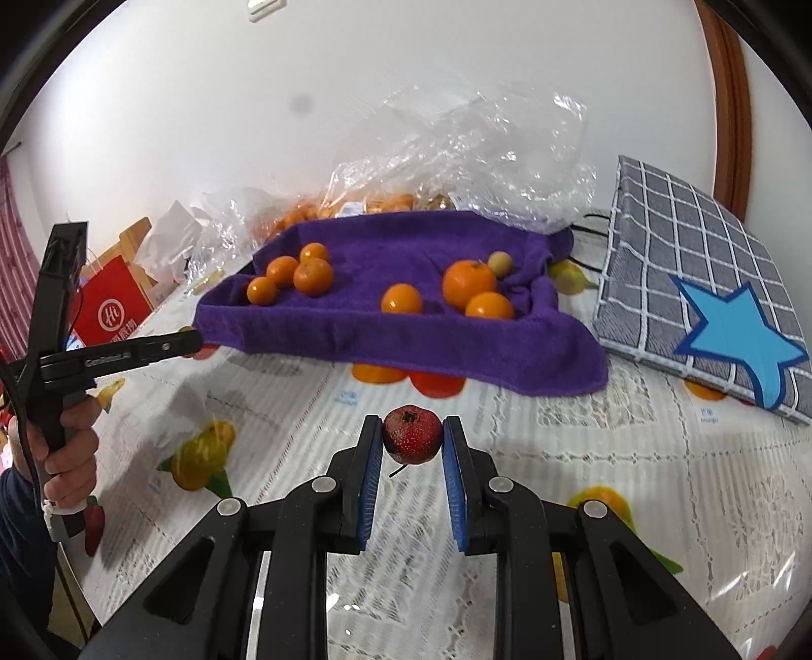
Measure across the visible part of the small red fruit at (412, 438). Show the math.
Actual span: about 2.3 cm
Edge pixels: (412, 404), (412, 464)
Span in pixels = 464 - 404 = 60 px
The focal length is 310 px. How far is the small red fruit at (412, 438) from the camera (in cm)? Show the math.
Depth = focal length * actual span / span in pixels = 310 * 2.3 / 60 = 11.9 cm
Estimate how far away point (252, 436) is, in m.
0.189
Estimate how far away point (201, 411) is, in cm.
21.1
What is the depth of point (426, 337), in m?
0.197
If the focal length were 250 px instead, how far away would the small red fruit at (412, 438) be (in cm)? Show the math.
Depth = focal length * actual span / span in pixels = 250 * 2.3 / 60 = 9.6 cm
